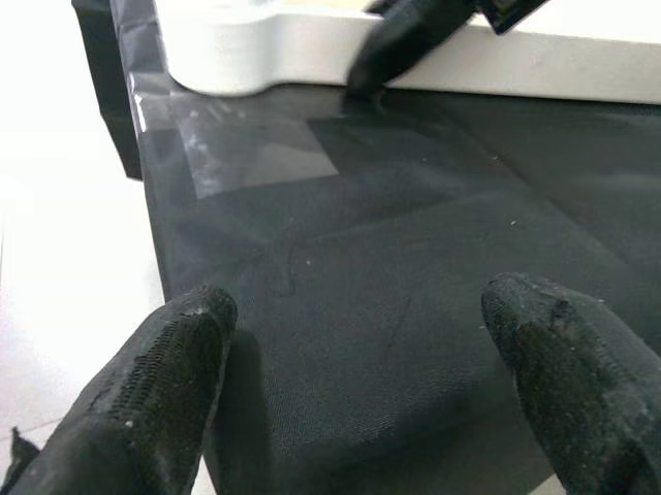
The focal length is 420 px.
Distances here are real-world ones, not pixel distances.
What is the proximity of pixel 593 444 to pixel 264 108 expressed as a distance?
0.609 feet

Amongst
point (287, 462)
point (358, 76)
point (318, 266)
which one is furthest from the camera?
point (358, 76)

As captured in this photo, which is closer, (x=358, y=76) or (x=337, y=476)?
(x=337, y=476)

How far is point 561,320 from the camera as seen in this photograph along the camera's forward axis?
7.4 cm

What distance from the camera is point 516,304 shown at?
87 mm

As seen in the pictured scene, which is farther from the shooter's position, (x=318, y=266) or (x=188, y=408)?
(x=318, y=266)

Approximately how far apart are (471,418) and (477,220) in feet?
0.274

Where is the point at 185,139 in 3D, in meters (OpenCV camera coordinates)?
(-0.062, -0.045, 0.176)

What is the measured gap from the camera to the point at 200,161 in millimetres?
167

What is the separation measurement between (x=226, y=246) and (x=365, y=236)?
4.7 centimetres

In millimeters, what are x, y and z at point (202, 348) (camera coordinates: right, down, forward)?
(-25, 19, 80)

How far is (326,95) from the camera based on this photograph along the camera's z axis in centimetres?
21.9

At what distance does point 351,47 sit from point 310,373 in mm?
171

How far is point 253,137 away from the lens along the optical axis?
18.2 cm

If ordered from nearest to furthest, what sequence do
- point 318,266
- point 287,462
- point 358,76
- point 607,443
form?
1. point 607,443
2. point 287,462
3. point 318,266
4. point 358,76

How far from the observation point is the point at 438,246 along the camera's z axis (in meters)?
0.152

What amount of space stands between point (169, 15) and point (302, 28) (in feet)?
0.200

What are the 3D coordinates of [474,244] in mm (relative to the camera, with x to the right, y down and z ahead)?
(52, -1, 157)

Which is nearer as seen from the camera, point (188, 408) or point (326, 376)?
point (188, 408)

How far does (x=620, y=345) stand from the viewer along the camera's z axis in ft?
0.213

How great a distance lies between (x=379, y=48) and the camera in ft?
0.670

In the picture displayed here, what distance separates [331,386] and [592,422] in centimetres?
5.9

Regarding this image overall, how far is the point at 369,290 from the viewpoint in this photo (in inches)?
5.20
